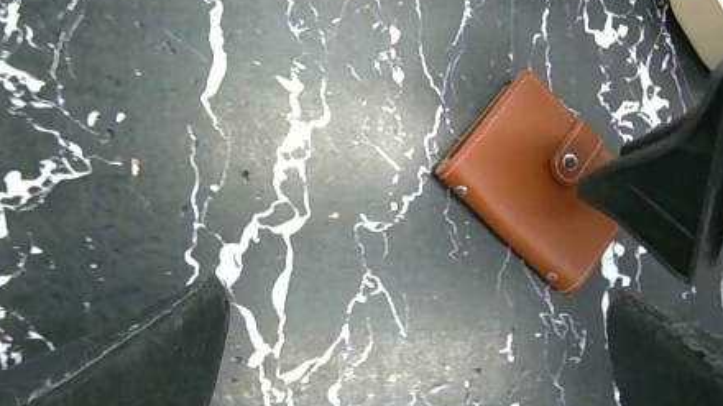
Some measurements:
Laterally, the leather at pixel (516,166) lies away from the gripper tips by 2.0 in to the right.
